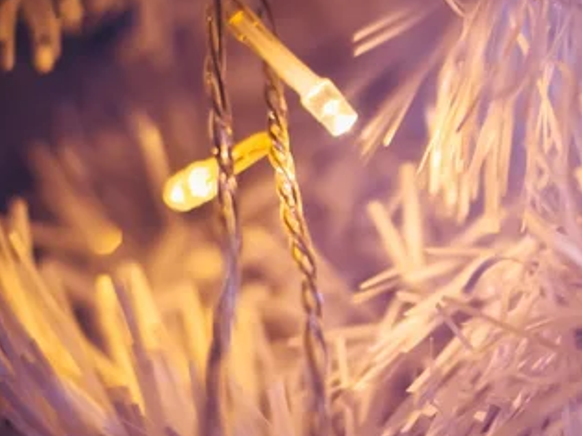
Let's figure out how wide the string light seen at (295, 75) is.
0.4 cm.
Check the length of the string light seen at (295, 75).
2.8 cm.
